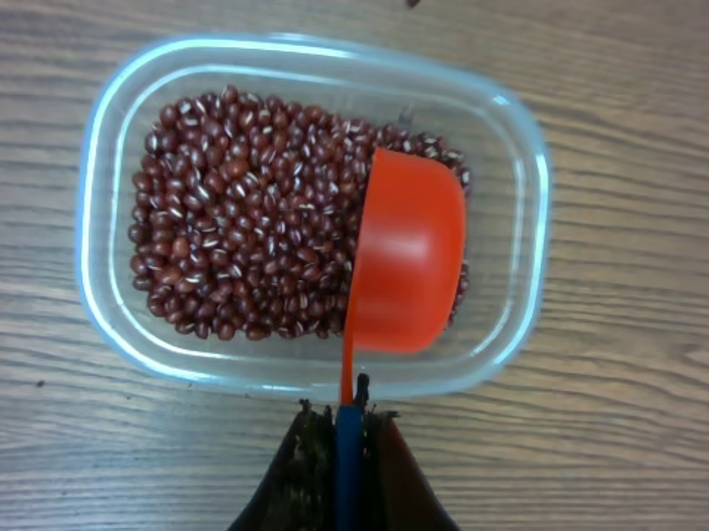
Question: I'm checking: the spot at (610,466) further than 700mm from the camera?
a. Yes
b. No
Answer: b. No

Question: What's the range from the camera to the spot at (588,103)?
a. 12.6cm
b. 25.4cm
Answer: b. 25.4cm

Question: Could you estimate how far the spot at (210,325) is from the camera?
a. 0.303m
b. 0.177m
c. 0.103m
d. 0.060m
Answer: b. 0.177m

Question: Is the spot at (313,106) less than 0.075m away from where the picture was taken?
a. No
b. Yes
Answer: a. No

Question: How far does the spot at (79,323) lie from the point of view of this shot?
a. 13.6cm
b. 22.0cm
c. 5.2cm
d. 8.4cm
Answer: b. 22.0cm

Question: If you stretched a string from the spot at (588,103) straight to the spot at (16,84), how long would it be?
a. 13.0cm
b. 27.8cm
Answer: b. 27.8cm

